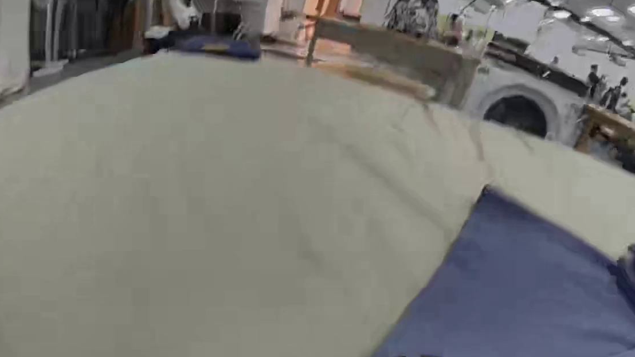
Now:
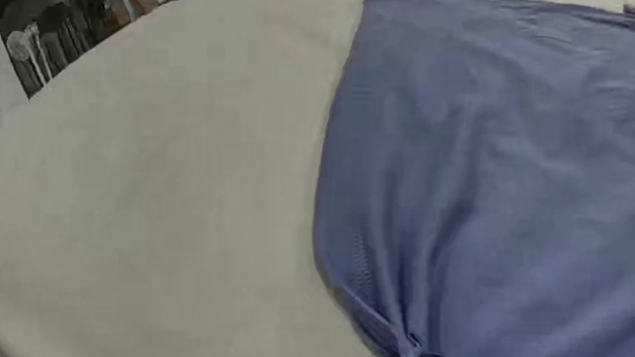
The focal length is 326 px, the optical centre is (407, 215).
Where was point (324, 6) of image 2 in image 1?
[311, 162]
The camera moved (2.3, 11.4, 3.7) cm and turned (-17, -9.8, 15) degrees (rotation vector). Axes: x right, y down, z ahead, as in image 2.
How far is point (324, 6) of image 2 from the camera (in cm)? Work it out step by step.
Match in image 1: (311, 162)
Lens distortion: too large to triangulate
Depth ~ 37.7 cm
